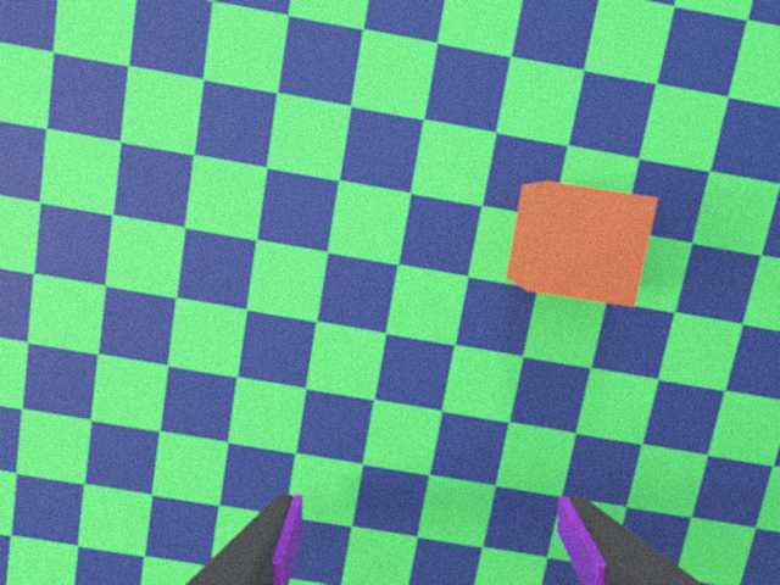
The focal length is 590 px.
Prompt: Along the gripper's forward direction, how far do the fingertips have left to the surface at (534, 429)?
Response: 0.01 meters.

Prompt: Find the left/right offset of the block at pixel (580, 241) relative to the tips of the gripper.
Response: Right by 0.03 meters.

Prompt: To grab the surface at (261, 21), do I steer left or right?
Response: Left.

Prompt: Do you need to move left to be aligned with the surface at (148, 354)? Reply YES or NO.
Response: YES.

